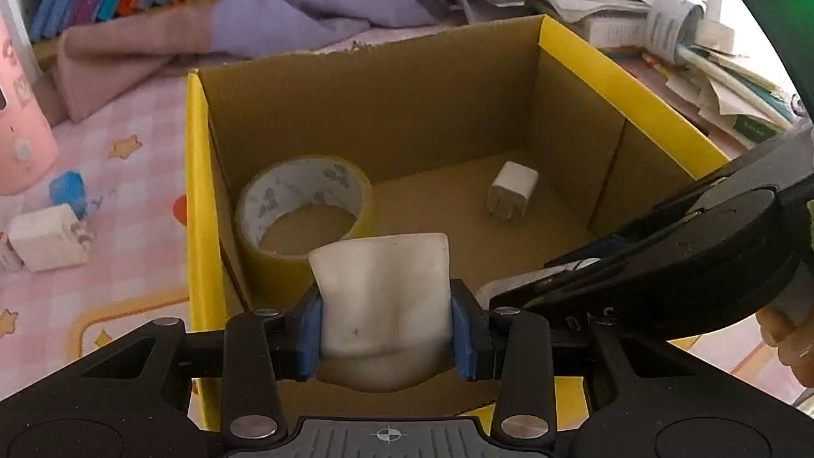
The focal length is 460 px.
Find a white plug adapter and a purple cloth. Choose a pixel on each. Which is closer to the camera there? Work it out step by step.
White plug adapter: pixel (513, 188), depth ≈ 30.8 cm
Purple cloth: pixel (290, 13), depth ≈ 50.8 cm
Comparison: 30.8 < 50.8
Closer: white plug adapter
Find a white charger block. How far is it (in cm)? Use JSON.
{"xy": [44, 245], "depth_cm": 26.4}
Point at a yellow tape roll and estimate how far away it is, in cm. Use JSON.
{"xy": [306, 211], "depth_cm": 32.2}
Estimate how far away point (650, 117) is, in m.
0.23
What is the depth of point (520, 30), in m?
0.30
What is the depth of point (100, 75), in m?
0.44
